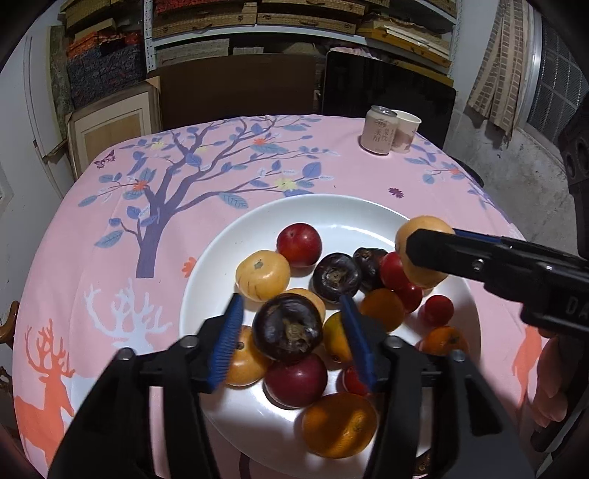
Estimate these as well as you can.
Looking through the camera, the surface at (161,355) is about 0.070 metres away.
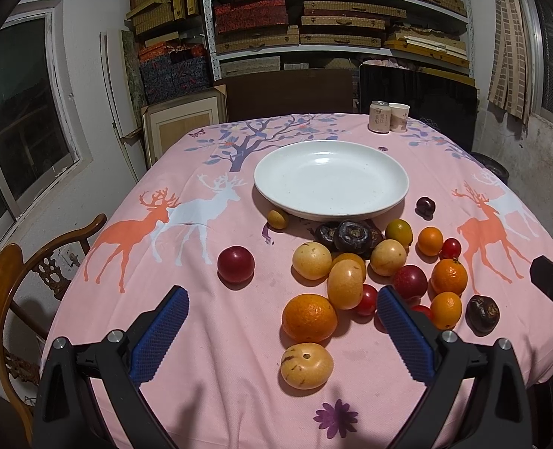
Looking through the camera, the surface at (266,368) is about 0.172 metres away.
